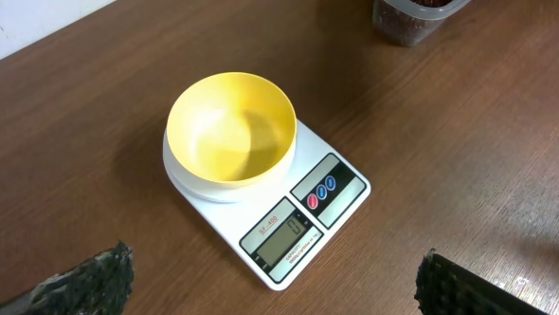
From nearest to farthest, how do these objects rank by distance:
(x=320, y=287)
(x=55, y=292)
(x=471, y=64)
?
1. (x=55, y=292)
2. (x=320, y=287)
3. (x=471, y=64)

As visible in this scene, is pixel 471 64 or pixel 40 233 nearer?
pixel 40 233

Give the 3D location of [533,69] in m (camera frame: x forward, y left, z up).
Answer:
(0.439, -0.368, 0.127)

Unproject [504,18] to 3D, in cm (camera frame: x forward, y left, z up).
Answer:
(48.7, -36.0, 22.2)

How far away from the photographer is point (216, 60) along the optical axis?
1.414 feet

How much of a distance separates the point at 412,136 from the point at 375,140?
0.159 feet

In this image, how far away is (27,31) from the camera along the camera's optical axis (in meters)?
0.428

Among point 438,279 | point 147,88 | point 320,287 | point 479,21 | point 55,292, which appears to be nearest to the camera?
point 55,292

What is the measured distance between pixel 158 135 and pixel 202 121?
82 millimetres

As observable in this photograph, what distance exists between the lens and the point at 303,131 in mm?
355

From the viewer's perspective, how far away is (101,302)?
8.0 centimetres

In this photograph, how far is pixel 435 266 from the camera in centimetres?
9.0

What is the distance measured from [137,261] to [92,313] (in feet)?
0.846

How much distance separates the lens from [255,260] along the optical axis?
0.967 feet

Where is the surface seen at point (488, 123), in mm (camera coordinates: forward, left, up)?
(395, -271, 44)

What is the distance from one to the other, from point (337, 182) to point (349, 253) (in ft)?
0.245

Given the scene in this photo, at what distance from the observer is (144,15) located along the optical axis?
46.9 cm

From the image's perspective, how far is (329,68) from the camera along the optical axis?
430 mm

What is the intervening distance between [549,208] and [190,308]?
0.406m

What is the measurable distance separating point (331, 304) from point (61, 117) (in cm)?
38.7

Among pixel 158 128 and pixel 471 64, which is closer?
pixel 158 128

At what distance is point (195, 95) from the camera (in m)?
0.309

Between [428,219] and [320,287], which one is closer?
[320,287]
